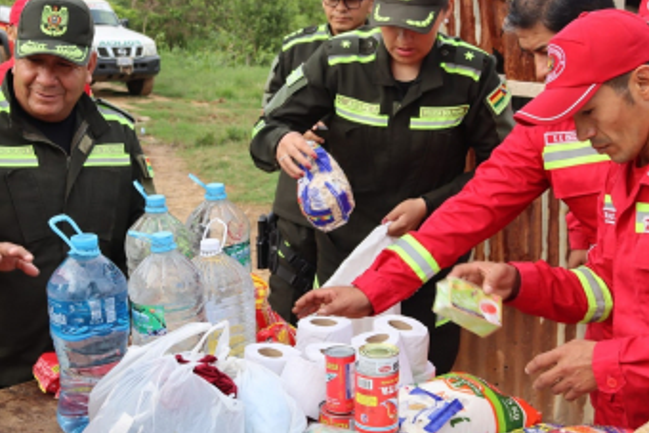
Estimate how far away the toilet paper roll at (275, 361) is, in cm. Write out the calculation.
Edges: (244, 357), (300, 352)
Physical size ≈ 16.1 cm
Apparent size = √((300 − 244)² + (357 − 352)²) = 56 px
Focal length ≈ 790 px
Depth = focal length × physical size / apparent size = 790 × 16.1 / 56 = 227.1 cm
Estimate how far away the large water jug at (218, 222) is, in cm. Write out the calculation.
Edges: (189, 174), (251, 270)
Physical size ≈ 42.4 cm
Apparent size = √((251 − 189)² + (270 − 174)²) = 114 px
Depth = focal length × physical size / apparent size = 790 × 42.4 / 114 = 293.8 cm
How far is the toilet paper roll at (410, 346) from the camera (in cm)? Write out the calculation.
Edges: (381, 314), (430, 377)
Physical size ≈ 23.9 cm
Apparent size = √((430 − 381)² + (377 − 314)²) = 80 px
Depth = focal length × physical size / apparent size = 790 × 23.9 / 80 = 236.0 cm
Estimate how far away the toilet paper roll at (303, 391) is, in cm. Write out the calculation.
Edges: (305, 358), (305, 416)
Physical size ≈ 15.9 cm
Apparent size = 416 − 358 = 58 px
Depth = focal length × physical size / apparent size = 790 × 15.9 / 58 = 216.6 cm
